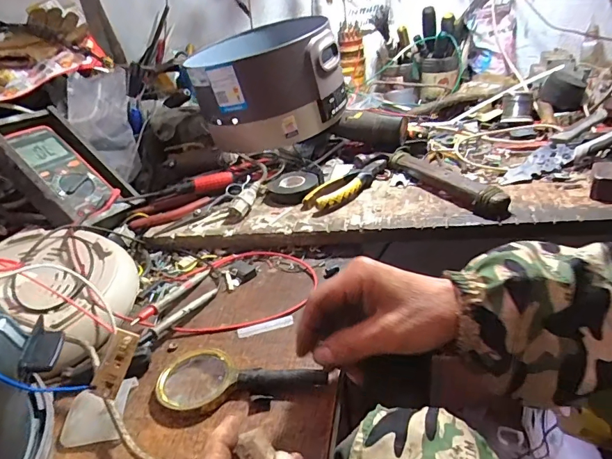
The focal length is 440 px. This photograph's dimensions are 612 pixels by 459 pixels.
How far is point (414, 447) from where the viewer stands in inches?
17.24

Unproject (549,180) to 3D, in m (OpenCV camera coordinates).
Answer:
(0.326, -0.066, 0.584)

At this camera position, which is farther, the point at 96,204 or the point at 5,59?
the point at 5,59

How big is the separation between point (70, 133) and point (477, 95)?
2.290 feet

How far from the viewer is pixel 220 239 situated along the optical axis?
578mm

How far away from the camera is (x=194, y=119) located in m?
0.837

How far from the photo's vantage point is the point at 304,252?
1.855 feet

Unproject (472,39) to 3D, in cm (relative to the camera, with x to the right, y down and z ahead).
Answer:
(33.8, -38.5, 88.7)

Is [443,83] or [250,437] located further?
[443,83]

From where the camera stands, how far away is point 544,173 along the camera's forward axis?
1.956ft

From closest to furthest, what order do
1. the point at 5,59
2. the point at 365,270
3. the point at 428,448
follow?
the point at 365,270 < the point at 428,448 < the point at 5,59

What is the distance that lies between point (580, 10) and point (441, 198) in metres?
0.607

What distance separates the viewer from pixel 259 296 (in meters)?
0.497

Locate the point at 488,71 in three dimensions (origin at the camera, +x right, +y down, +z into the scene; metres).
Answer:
(0.369, -0.318, 0.881)

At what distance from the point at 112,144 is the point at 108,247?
0.287m

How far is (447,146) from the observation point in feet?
2.363

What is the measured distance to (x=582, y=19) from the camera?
860 mm

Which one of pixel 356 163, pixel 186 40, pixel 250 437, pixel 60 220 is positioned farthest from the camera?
pixel 186 40

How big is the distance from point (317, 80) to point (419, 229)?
279 mm

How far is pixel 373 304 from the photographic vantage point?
1.076 ft

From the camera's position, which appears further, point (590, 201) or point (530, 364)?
point (590, 201)

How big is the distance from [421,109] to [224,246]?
19.51 inches

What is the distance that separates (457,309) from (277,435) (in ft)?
0.555
